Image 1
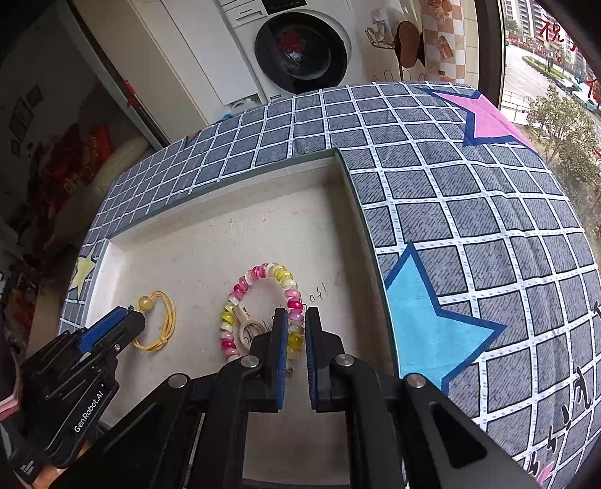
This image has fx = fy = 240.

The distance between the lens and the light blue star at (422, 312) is 12 centimetres.
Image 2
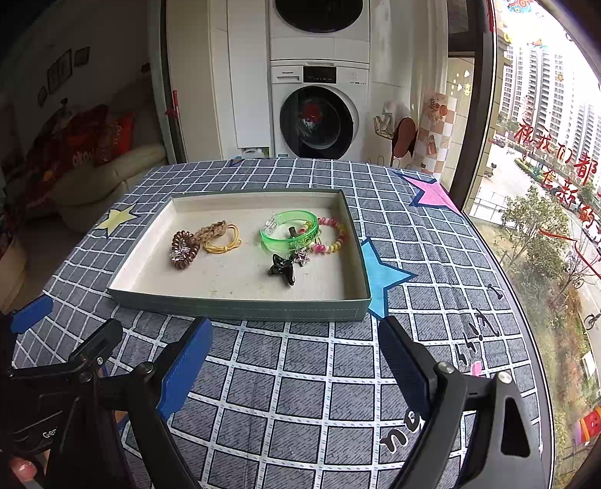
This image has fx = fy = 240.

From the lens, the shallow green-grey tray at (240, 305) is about 20 centimetres away.
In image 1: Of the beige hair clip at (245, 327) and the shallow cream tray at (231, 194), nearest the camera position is the beige hair clip.
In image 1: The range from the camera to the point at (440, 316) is 12 centimetres.
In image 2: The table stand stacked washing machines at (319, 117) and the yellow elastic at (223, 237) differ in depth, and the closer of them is the yellow elastic.
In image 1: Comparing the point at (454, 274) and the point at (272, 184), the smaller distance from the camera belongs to the point at (454, 274).
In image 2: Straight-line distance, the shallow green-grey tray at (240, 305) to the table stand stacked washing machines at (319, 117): 130 centimetres.
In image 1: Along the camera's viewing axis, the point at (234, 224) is 20 centimetres out.
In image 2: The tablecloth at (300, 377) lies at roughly 18 centimetres from the camera.
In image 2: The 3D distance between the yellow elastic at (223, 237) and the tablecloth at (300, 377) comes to 21 centimetres.
